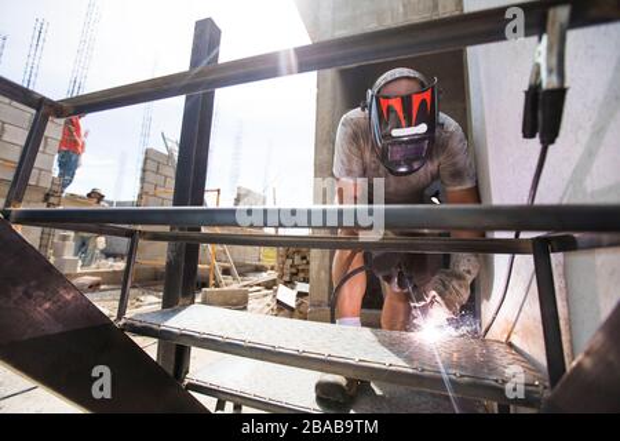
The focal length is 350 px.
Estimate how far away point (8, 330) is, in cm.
53.6
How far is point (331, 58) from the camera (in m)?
0.489
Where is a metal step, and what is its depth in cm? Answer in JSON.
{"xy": [352, 350], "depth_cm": 64.8}
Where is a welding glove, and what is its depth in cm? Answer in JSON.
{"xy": [453, 283], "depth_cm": 113.2}
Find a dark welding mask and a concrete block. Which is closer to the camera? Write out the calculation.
Dark welding mask: at (403, 123), depth ≈ 101.9 cm
Concrete block: at (225, 296), depth ≈ 289.5 cm
Depths: 101.9 < 289.5
Closer to the camera: dark welding mask
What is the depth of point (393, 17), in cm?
213.0
